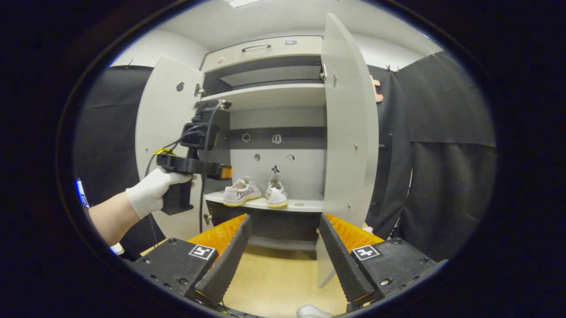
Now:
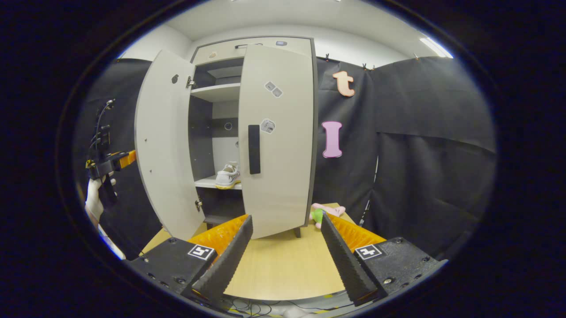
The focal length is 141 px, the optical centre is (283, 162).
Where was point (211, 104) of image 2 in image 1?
[228, 114]
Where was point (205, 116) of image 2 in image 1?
[222, 126]
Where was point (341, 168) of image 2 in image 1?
hidden
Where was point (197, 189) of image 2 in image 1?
[207, 202]
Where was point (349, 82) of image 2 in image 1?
[376, 86]
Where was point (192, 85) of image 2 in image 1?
[201, 93]
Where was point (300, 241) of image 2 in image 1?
[316, 263]
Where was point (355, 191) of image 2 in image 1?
[386, 208]
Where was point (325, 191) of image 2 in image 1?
hidden
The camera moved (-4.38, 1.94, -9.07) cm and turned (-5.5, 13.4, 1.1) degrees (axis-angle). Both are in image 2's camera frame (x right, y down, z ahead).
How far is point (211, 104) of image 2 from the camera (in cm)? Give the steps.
Same point in image 1: (228, 114)
Lens distortion: too large to triangulate
Depth ≈ 66.5 cm
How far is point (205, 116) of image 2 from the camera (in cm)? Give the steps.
Same point in image 1: (222, 126)
Lens distortion: too large to triangulate
Depth ≈ 61.9 cm
